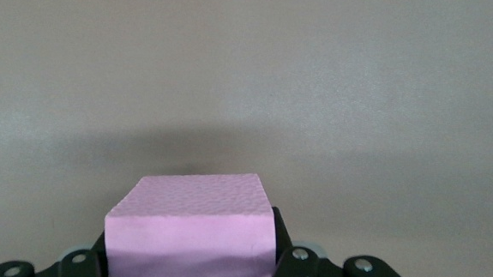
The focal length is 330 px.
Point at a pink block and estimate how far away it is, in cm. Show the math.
Location: (190, 238)
Endpoints: (106, 241), (274, 238)
Span in the image = √((274 - 106)² + (241 - 238)²) = 168 px
Physical span ≈ 6.1 cm
Distance from the camera = focal length × physical span / span in the image = 330 × 6.1 / 168 = 12.0 cm
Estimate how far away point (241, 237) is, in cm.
11.6
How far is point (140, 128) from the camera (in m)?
0.308
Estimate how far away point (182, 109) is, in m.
0.305
